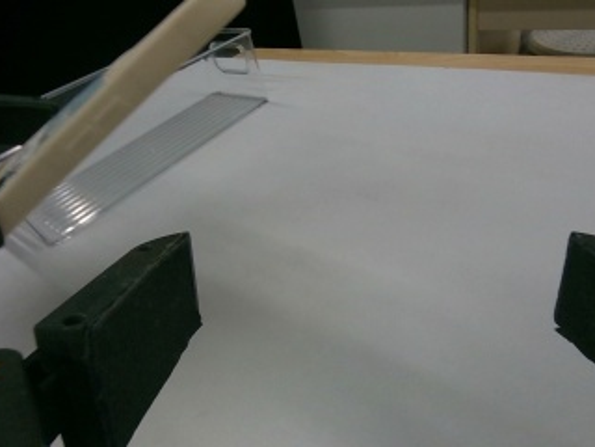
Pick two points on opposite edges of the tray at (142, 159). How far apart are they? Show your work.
Actual size ≈ 26.3 cm
Edge pixels: (26, 241), (254, 58)
Apparent size = √((254 - 26)² + (241 - 58)²) = 292 px
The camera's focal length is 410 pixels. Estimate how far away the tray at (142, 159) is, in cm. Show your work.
Distance = focal length × actual size / apparent size = 410 × 26.3 / 292 = 36.9 cm
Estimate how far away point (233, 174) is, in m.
0.334
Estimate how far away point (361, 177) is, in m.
0.294
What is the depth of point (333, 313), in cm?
20.7
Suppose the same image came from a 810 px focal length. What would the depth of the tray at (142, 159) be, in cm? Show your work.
Distance = focal length × actual size / apparent size = 810 × 26.3 / 292 = 73.0 cm
